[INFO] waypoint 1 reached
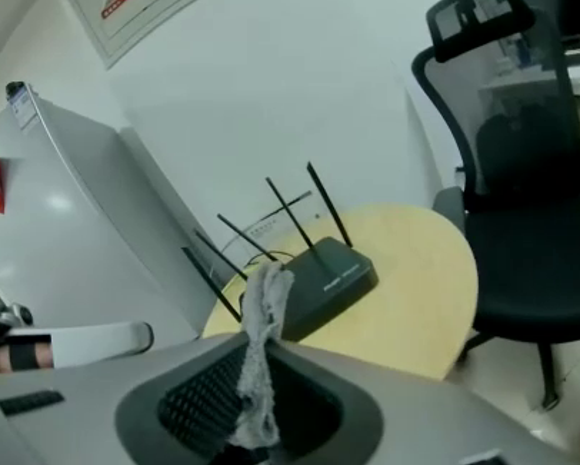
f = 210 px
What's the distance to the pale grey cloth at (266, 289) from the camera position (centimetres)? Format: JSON {"result_cm": 11.9}
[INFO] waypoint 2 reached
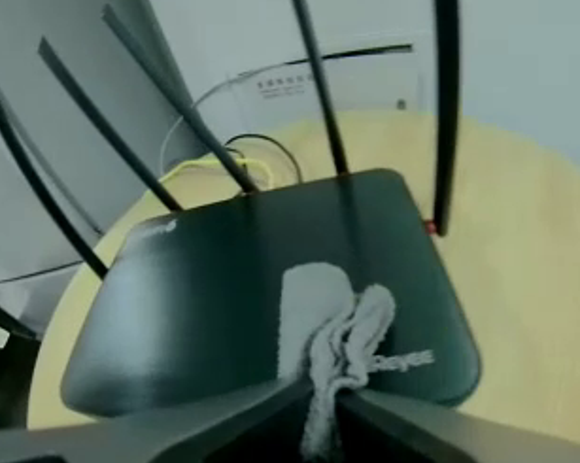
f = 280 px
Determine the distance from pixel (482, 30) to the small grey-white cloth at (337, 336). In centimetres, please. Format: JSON {"result_cm": 47.3}
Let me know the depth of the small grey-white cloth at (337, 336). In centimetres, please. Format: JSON {"result_cm": 11.2}
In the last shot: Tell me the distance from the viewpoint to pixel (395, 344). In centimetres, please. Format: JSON {"result_cm": 11.9}
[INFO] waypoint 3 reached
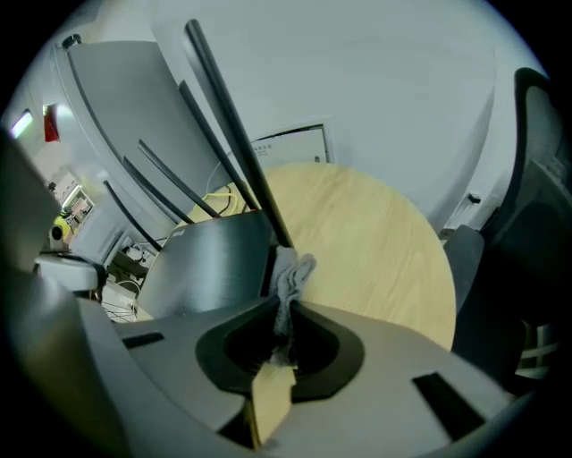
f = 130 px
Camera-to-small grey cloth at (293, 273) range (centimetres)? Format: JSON {"result_cm": 11.5}
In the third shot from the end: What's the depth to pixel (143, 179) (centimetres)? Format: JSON {"result_cm": 82.3}
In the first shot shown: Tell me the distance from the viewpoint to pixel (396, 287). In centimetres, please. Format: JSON {"result_cm": 33.7}
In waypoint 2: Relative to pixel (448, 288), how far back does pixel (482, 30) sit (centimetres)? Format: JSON {"result_cm": 18.2}
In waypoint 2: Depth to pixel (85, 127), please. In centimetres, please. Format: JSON {"result_cm": 42.5}
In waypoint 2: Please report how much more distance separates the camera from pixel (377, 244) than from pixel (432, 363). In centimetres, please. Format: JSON {"result_cm": 5.6}
